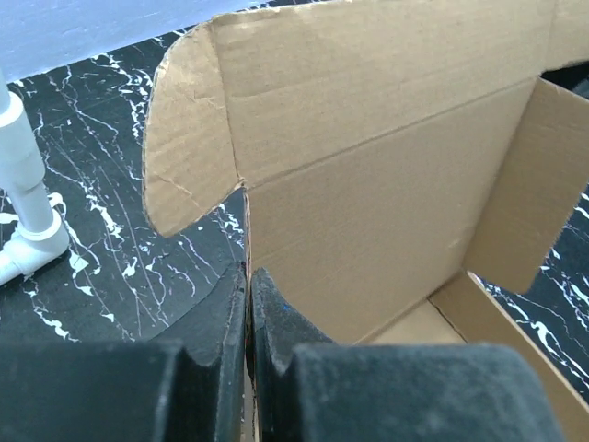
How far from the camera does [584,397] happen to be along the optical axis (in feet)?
1.406

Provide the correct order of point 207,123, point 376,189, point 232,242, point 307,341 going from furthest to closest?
point 232,242 > point 376,189 > point 207,123 > point 307,341

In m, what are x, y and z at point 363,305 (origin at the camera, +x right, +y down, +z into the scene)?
(0.044, 0.054, 0.262)

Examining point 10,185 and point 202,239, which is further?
point 202,239

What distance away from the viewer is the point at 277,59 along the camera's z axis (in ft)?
0.438

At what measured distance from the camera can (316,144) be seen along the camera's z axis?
0.517ft

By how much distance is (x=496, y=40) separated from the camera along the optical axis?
198 millimetres

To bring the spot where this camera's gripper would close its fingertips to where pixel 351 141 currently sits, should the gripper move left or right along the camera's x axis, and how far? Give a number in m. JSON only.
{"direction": "right", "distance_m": 0.040}

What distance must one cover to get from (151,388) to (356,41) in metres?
0.147

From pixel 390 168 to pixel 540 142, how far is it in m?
0.128

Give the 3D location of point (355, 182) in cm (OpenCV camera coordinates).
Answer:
(2.7, -1.7, 18.6)

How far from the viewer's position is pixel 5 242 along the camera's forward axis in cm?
34.2

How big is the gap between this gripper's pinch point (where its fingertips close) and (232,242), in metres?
0.265

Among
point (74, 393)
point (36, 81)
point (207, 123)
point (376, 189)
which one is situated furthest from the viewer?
point (36, 81)

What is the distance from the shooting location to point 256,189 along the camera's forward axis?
0.147 metres

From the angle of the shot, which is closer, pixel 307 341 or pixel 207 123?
pixel 307 341

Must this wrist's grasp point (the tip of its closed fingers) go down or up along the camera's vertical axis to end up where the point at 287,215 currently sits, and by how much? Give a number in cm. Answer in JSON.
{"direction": "up", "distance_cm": 2.1}

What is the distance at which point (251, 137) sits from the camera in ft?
0.449

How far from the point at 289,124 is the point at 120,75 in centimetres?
43.8

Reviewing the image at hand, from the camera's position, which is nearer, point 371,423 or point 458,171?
point 371,423

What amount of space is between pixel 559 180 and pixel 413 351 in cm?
29.3

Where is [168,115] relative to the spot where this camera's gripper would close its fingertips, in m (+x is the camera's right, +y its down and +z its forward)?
(-0.019, -0.050, -0.036)

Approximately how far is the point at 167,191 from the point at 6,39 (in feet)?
1.477

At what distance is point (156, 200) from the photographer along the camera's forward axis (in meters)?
0.113

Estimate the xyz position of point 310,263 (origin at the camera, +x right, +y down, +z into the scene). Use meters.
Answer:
(0.007, 0.021, 0.195)

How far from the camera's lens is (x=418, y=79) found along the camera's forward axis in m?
0.178
